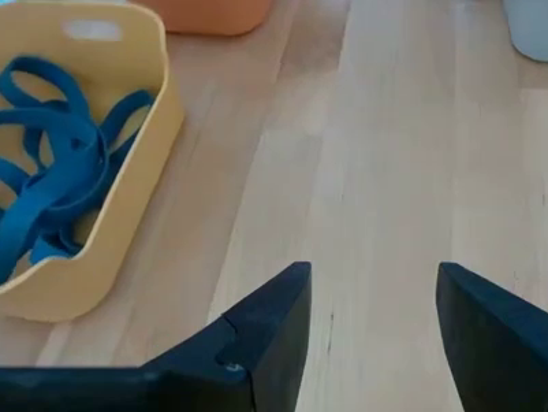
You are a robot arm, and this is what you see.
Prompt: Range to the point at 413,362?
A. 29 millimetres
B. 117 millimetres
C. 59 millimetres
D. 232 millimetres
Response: D

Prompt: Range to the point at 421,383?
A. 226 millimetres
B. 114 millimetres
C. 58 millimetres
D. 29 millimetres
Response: A

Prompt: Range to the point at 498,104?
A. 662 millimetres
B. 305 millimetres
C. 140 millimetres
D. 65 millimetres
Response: B

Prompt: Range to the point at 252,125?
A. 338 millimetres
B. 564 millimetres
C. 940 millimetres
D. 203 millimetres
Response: A

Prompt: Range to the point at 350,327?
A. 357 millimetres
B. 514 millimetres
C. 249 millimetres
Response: C

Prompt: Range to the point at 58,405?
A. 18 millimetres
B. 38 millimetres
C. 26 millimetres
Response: B

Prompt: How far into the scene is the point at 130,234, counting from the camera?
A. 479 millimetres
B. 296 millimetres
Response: B

